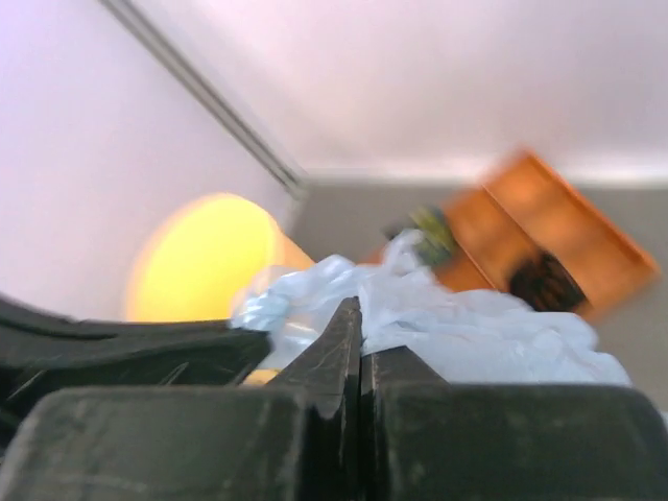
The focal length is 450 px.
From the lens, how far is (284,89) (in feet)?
2.527

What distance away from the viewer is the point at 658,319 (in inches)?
20.79

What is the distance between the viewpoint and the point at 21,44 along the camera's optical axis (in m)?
0.612

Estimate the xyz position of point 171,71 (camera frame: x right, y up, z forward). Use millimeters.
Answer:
(-270, 300, 781)

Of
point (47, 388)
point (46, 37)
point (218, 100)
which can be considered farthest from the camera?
point (218, 100)

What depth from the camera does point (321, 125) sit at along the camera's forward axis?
0.824 metres

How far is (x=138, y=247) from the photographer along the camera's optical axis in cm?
76.0

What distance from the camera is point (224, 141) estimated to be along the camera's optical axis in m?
0.888

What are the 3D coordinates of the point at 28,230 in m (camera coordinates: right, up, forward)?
(-0.405, 0.027, 0.634)

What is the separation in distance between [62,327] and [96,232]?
570mm

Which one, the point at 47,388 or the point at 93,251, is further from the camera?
the point at 93,251

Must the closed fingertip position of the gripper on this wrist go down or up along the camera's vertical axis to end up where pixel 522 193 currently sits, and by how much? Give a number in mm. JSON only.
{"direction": "up", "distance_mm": 108}

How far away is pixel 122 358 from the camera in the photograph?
0.606ft

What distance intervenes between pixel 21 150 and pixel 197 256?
10.11 inches

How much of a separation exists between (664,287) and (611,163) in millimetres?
203

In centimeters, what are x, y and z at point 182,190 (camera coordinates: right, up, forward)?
(-26.5, 10.5, 82.0)

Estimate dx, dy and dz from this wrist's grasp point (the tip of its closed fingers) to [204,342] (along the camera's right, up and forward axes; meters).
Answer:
(-0.065, -0.020, 0.051)

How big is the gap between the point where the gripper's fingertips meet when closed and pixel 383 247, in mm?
648

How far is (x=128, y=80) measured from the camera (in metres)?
0.728

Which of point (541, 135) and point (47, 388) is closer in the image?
point (47, 388)

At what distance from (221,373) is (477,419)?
7.53 inches

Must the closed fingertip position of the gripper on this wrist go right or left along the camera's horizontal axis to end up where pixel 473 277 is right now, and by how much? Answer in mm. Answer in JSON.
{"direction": "right", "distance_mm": 198}

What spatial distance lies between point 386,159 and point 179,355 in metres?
0.700

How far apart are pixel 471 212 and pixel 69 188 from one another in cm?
59.5

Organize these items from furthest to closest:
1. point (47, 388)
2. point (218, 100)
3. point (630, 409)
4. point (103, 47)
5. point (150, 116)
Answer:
point (218, 100)
point (150, 116)
point (103, 47)
point (47, 388)
point (630, 409)

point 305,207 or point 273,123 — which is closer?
point 273,123

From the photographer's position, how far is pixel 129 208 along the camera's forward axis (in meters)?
0.745
